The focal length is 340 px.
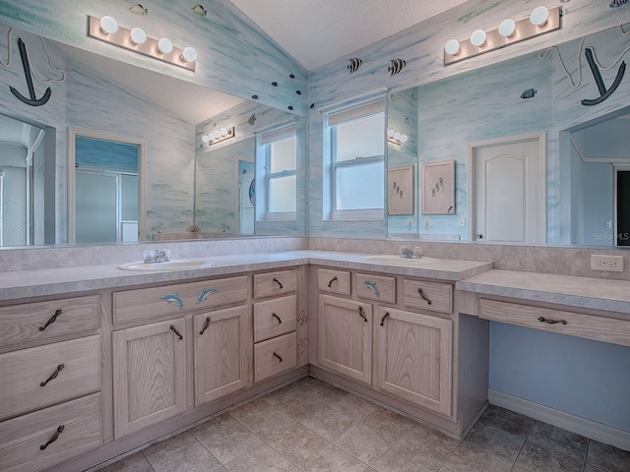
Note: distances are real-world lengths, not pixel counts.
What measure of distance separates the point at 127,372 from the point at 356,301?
125 cm

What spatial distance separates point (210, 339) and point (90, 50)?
1732mm

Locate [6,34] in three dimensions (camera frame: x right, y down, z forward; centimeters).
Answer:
(-146, -95, 161)

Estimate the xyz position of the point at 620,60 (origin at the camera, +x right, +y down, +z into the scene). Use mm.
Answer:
(1448, -833, 1606)

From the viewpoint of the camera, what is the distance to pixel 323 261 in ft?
7.33

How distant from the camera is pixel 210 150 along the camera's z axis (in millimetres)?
2389

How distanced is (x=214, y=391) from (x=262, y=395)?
42 centimetres

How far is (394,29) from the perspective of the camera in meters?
2.42

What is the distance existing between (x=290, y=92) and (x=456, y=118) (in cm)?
145

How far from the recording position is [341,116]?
2891 millimetres

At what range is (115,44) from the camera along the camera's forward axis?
77.6 inches

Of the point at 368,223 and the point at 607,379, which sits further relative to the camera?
the point at 368,223

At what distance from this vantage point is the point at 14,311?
4.12 ft

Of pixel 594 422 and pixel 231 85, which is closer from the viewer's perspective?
pixel 594 422

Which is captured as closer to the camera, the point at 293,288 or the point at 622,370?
the point at 622,370

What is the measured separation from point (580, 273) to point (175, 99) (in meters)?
2.55

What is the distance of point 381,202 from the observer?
105 inches

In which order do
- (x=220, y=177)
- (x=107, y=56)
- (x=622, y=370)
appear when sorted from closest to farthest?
(x=622, y=370)
(x=107, y=56)
(x=220, y=177)

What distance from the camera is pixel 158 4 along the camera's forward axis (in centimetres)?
212

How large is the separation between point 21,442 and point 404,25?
3043 mm

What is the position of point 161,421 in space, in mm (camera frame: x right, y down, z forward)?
(-751, 911, 1664)

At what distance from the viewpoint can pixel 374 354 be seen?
6.57ft

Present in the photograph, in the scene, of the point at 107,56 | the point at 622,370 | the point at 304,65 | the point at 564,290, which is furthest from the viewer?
the point at 304,65
